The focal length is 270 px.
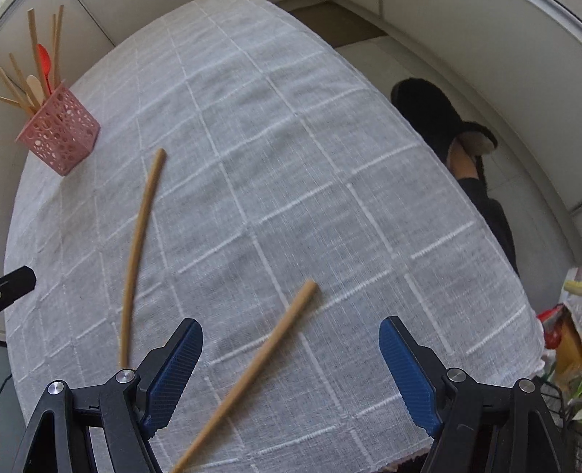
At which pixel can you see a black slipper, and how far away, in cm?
[436, 113], 36.4 cm

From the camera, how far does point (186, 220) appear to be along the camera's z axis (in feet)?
0.624

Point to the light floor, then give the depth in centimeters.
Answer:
(400, 62), 59.0 centimeters

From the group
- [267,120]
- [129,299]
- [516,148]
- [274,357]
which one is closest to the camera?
[274,357]

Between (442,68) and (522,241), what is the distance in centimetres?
47.0

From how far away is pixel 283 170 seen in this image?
0.606 feet

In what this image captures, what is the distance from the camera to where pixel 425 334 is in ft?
0.446

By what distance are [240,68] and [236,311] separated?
23.0 centimetres

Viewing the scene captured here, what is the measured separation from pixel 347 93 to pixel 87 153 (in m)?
0.306

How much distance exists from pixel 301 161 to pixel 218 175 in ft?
0.209

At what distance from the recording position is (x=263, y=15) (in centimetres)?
27.1

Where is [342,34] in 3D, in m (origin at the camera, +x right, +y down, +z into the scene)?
(0.162, -0.677, 0.668)

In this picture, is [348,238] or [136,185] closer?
[348,238]

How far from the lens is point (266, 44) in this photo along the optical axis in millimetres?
236

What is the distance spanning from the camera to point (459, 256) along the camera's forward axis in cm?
14.4

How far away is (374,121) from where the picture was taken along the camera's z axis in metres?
0.181

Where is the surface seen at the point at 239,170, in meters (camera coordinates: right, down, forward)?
(-0.039, -0.055, 0.192)

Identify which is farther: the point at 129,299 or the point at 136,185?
the point at 136,185

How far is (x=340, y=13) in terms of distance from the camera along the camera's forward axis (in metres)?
0.717
